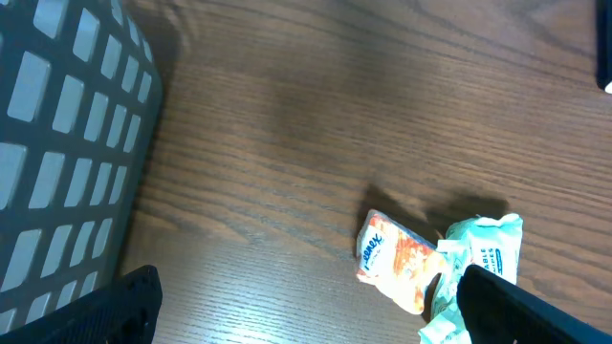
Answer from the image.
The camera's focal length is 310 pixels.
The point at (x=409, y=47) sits 275 mm from the camera.
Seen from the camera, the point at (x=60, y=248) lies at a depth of 166 mm.
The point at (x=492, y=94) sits 272 mm from the camera.
